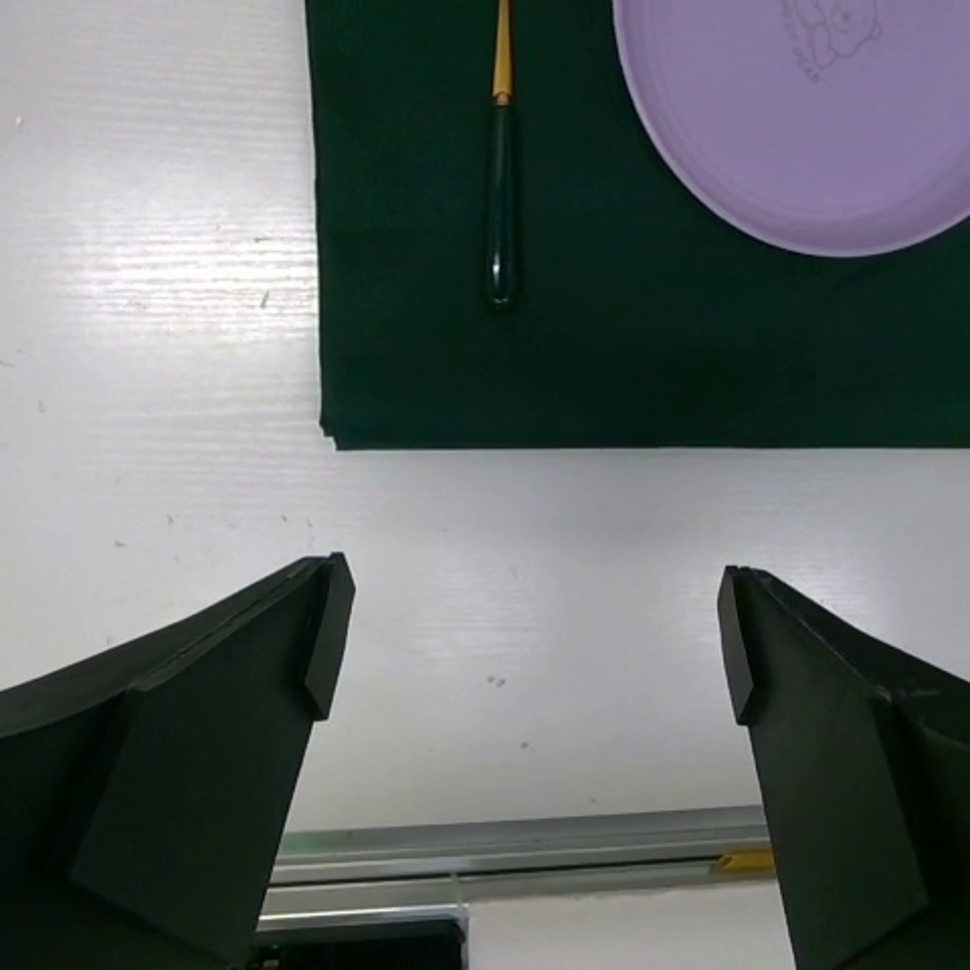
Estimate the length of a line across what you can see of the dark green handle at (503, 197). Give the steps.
True span ~ 8.4 cm
Edges: (503, 104), (503, 310)
Span in pixels = 310 - 104 = 206 px
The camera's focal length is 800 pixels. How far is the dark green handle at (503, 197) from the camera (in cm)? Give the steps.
Distance = focal length * true span / span in pixels = 800 * 8.4 / 206 = 32.6 cm
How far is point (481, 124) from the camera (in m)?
0.332
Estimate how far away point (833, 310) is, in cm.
36.6
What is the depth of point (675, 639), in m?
0.407
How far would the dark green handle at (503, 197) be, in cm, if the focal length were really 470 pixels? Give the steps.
Distance = focal length * true span / span in pixels = 470 * 8.4 / 206 = 19.2 cm
